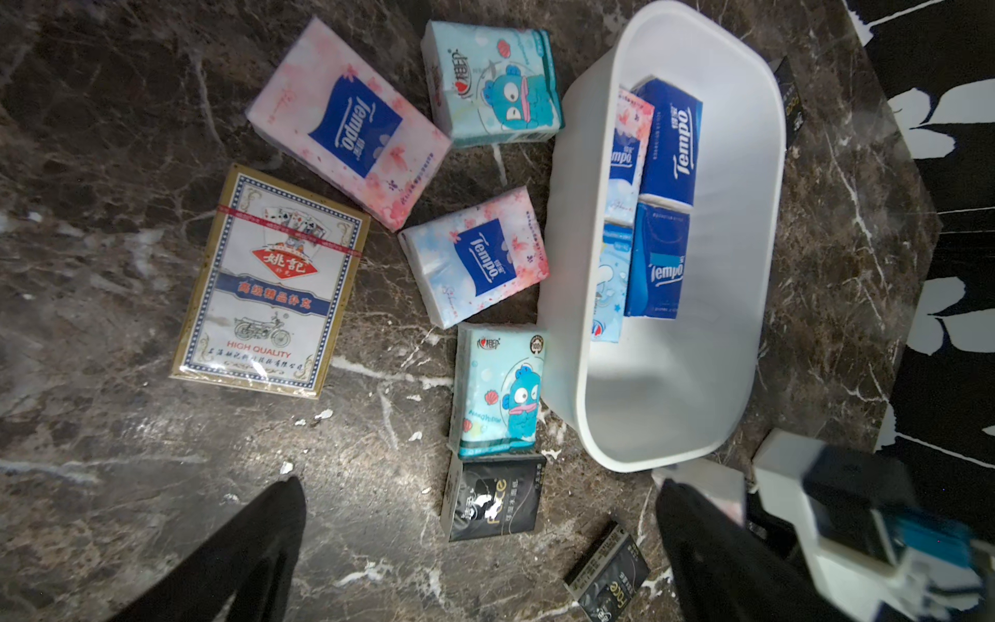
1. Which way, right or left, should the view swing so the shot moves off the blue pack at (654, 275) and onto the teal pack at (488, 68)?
left
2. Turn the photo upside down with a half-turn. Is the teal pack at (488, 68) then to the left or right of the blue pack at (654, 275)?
right
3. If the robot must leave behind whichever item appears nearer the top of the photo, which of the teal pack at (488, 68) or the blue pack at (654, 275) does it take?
the blue pack
